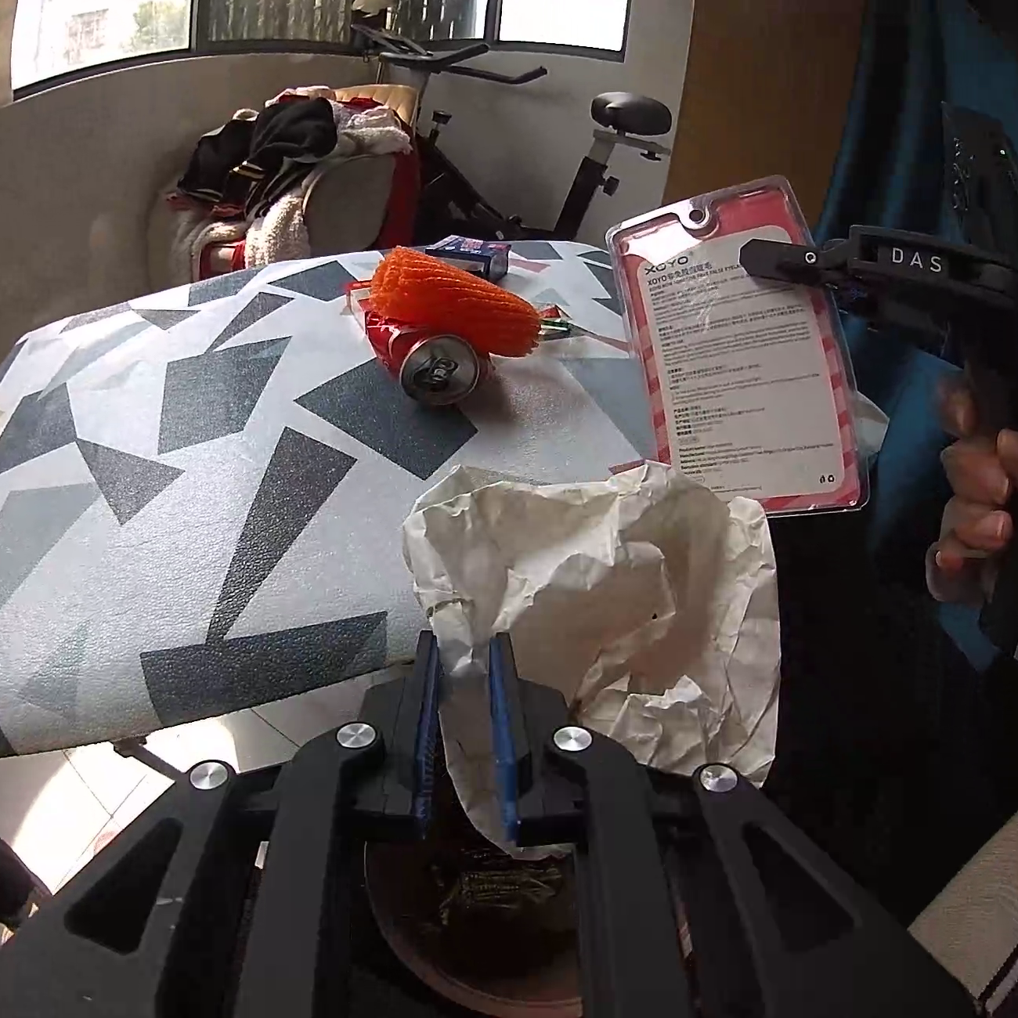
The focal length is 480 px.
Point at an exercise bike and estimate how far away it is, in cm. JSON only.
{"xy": [449, 207], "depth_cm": 119.6}
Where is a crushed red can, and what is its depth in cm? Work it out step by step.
Location: (435, 369)
Opposite edges: (374, 350), (481, 380)
Apparent span = sqrt((481 - 374)^2 + (380 - 350)^2) = 111 px
Real span: about 7.3 cm
Depth = focal length * real span / apparent span = 480 * 7.3 / 111 = 31.6 cm
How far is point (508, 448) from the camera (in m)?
0.296
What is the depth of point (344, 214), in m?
0.852
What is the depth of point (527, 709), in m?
0.088
